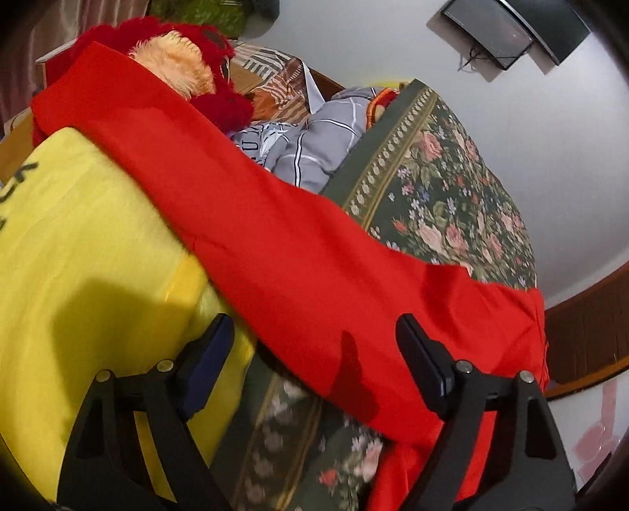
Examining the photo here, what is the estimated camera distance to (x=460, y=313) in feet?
0.73

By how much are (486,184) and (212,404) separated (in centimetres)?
63.6

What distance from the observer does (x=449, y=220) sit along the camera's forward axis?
0.34 meters

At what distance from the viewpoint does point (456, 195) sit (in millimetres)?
355

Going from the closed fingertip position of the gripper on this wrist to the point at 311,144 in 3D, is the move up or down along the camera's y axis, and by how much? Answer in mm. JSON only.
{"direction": "up", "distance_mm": 174}

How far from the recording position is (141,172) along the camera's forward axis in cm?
9.5

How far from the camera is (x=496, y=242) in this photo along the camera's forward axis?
16.22 inches

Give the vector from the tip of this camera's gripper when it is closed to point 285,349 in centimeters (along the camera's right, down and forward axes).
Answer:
(-1.7, 1.7, -0.5)

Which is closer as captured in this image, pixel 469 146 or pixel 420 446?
pixel 420 446

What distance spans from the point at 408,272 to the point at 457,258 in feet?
0.43

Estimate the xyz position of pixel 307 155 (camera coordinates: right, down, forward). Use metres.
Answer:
(-0.010, -0.120, 0.276)

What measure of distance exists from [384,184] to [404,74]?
1.08 meters

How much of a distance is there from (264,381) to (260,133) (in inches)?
13.55

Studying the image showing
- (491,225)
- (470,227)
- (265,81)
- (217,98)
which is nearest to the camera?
(217,98)

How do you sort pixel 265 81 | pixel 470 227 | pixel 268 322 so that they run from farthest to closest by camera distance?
pixel 265 81 > pixel 470 227 > pixel 268 322

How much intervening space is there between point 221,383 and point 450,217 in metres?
0.38

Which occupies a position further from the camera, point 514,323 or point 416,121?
point 416,121

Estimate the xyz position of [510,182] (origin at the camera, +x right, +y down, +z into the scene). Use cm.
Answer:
(115.7, -42.8, 104.5)

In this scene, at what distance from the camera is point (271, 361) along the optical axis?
132 mm

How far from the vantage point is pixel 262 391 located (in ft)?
0.39

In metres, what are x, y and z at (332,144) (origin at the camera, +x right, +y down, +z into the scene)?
(0.021, -0.141, 0.285)

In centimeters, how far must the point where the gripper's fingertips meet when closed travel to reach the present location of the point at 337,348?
2.5

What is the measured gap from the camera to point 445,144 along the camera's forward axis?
1.149 ft

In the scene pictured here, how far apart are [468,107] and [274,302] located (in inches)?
53.06

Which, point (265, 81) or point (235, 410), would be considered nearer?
point (235, 410)

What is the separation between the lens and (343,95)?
409 millimetres

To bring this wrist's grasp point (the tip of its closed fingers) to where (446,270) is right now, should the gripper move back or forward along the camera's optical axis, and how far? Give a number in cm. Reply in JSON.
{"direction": "forward", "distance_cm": 10.6}
